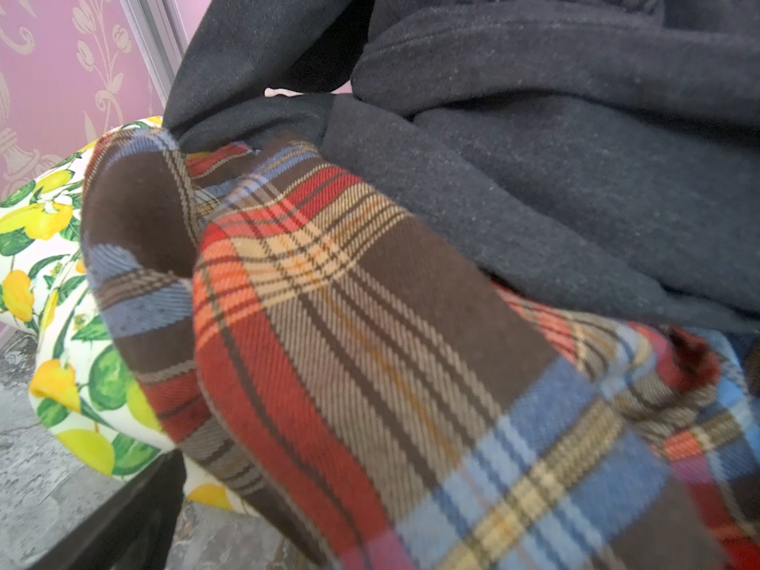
**Question:** How far ahead of the fingertips, along the approach axis, is the cloth at pixel (606,120)? I need it in mm.
**Answer:** 33

**Question:** If the end effector should aim straight at the cloth at pixel (606,120), what in-plane move is needed? I need it in mm. Count right and down as positive.
**Answer:** (+66, -79)

